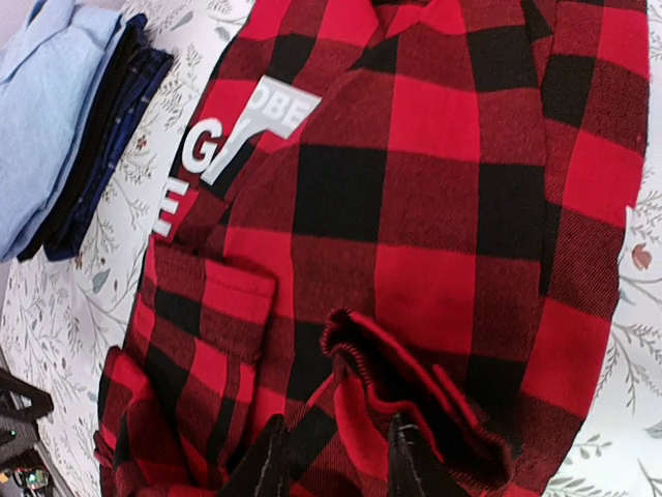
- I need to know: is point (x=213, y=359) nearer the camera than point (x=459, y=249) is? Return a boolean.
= False
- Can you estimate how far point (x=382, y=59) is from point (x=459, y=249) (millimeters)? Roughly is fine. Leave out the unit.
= 93
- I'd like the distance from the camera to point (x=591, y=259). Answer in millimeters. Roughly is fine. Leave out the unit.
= 112
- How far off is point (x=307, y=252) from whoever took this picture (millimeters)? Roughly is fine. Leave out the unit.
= 147
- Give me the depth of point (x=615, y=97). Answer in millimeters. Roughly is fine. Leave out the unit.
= 110
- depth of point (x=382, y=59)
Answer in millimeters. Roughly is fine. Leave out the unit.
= 147
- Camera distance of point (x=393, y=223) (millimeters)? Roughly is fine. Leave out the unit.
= 135
